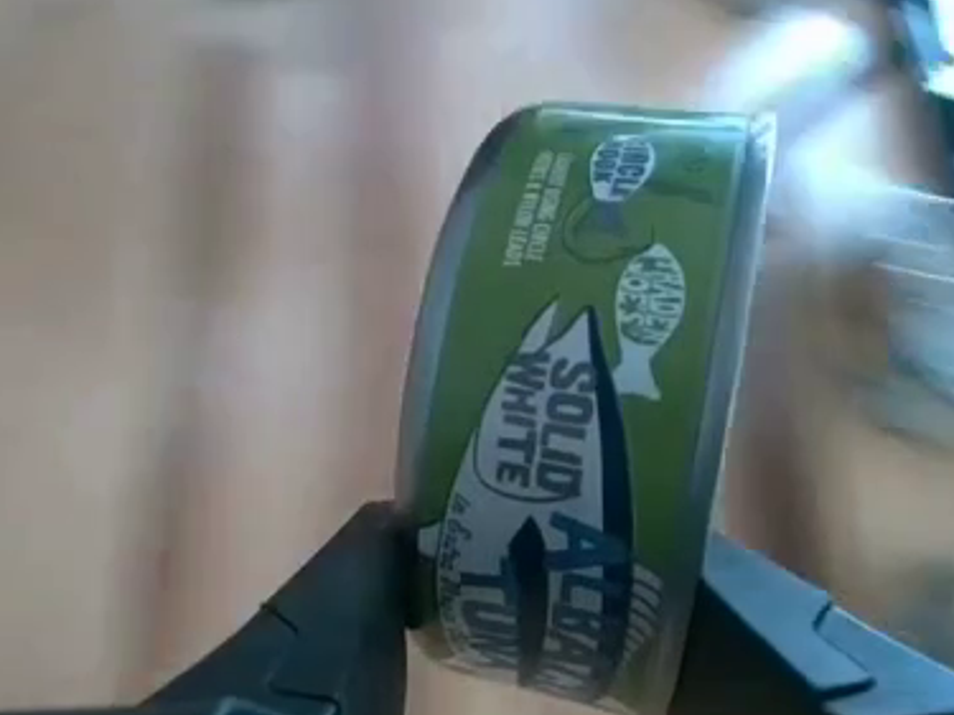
longest dimension the tin
Answer in millimeters. No need to be exact.
Answer:
Looks like 66mm.
At what distance from the camera does the tin appear? Answer in millimeters. No need to be exact.
Answer:
About 82mm from the camera.
Judging by the image, how wide do you think the tin is? Answer in millimeters. No need to be exact.
Answer:
Close to 33mm.
